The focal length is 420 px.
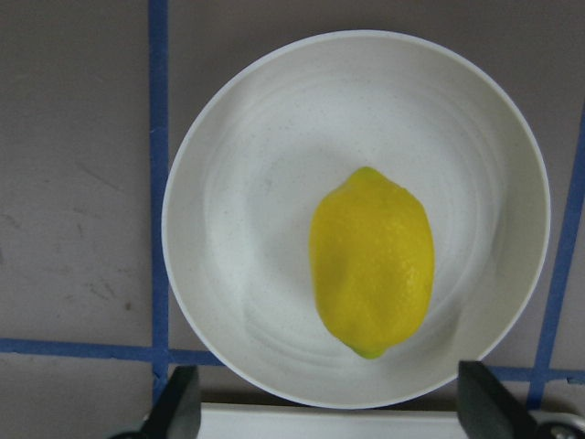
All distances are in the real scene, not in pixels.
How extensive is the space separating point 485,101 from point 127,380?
0.851 ft

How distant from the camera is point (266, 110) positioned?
219 mm

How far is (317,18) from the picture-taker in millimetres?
213

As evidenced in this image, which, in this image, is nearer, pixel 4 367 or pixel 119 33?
pixel 119 33

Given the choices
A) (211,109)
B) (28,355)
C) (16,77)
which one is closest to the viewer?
(211,109)

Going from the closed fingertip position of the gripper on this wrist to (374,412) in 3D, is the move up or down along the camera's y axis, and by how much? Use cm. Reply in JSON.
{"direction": "down", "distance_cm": 6.2}

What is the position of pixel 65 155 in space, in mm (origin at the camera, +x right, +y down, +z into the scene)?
(-126, -33, 229)

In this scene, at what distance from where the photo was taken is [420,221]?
7.20 inches

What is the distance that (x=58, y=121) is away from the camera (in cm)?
22.5

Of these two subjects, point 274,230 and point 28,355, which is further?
point 28,355

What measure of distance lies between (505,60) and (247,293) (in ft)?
0.614

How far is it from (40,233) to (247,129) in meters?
0.133

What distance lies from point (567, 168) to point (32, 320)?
1.052 ft

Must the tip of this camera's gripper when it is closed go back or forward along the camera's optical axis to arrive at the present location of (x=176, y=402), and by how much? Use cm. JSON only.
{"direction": "back", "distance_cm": 4.0}

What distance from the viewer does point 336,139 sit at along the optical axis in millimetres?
225

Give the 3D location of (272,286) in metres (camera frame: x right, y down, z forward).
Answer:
(-0.015, 0.040, 0.244)

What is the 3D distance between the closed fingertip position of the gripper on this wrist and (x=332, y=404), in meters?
0.088

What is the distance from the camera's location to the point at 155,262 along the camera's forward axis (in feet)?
0.801

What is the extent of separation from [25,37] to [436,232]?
0.241m

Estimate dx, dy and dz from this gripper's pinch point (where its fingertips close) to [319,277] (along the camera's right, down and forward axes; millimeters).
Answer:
(-1, -32, 38)

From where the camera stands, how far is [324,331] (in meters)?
0.250

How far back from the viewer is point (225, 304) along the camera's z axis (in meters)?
0.239

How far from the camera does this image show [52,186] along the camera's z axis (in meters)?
0.233

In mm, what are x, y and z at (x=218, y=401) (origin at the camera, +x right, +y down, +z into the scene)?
(-50, 117, 266)

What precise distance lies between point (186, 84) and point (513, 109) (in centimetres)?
16.4

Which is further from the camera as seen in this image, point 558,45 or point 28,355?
point 28,355

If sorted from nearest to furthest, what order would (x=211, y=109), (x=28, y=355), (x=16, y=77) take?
(x=211, y=109), (x=16, y=77), (x=28, y=355)
